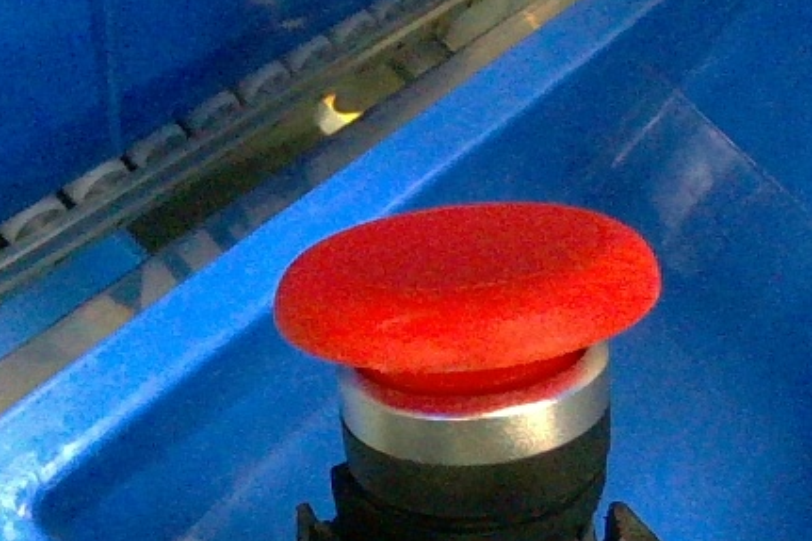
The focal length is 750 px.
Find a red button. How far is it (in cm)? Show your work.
Location: (460, 296)
Edge pixels: (276, 298), (656, 298)
Size in pixels = 656 - 276 = 380 px
Physical size ≈ 3.9 cm
Depth = focal length · physical size / size in pixels = 750 · 3.9 / 380 = 7.7 cm
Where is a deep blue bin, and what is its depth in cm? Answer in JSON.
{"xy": [792, 97], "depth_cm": 45.5}
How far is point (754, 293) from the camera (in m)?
0.448
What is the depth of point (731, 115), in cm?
47.6
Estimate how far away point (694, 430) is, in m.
0.390
